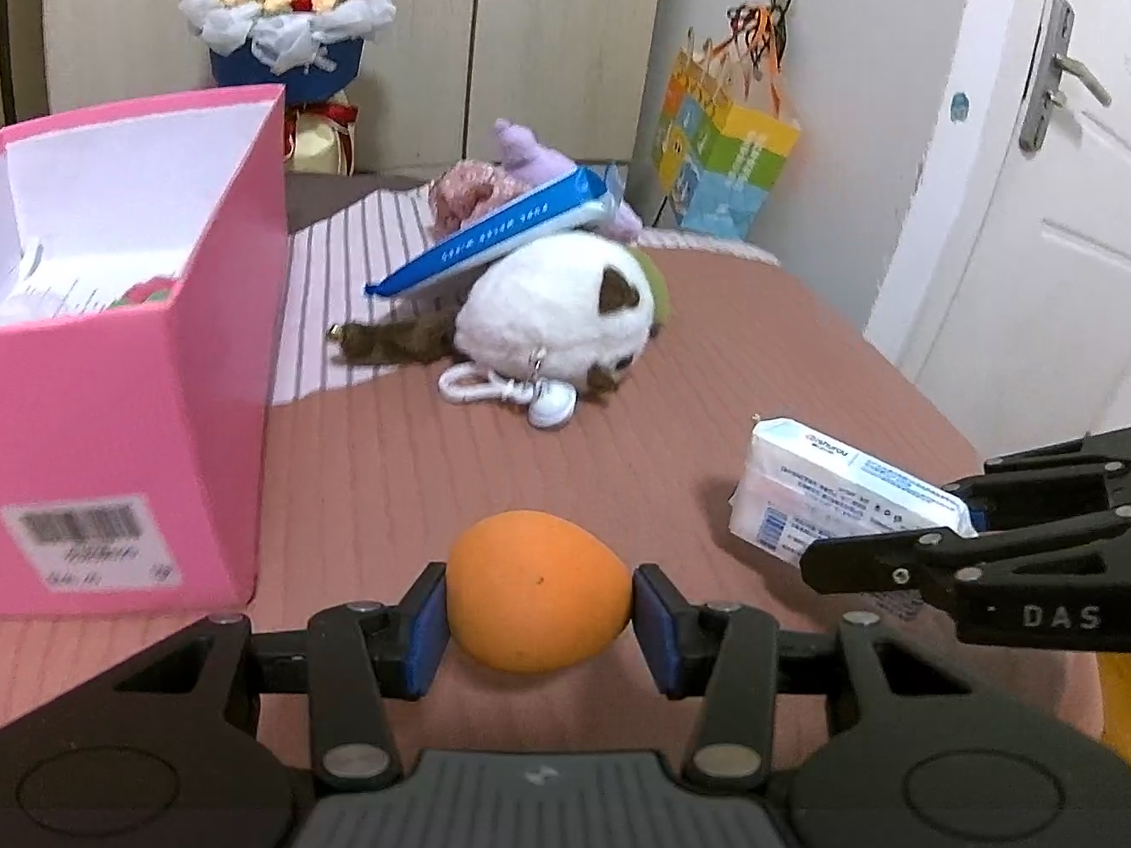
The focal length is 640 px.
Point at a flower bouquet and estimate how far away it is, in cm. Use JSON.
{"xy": [290, 14], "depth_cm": 55.8}
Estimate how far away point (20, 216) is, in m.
0.299
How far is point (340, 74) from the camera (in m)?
0.671
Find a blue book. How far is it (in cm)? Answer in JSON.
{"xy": [506, 235], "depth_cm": 27.0}
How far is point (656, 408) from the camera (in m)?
0.296
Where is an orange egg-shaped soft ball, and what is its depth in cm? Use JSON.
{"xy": [537, 590], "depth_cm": 13.3}
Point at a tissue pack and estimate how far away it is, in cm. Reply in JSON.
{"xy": [840, 497], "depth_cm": 19.1}
